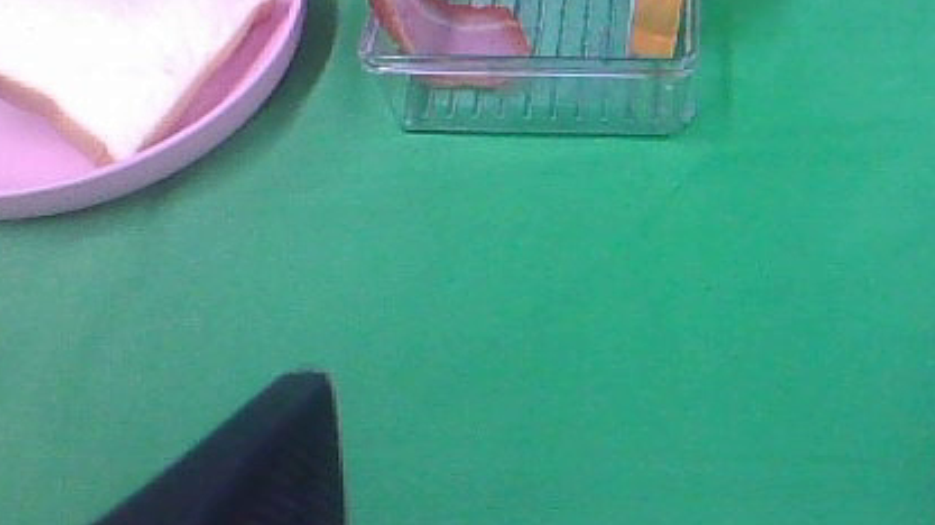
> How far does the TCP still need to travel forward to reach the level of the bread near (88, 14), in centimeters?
37.2 cm
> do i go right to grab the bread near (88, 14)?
nope
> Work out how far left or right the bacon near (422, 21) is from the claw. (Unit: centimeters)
left 8.3 cm
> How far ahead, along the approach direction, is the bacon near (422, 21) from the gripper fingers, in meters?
0.378 m
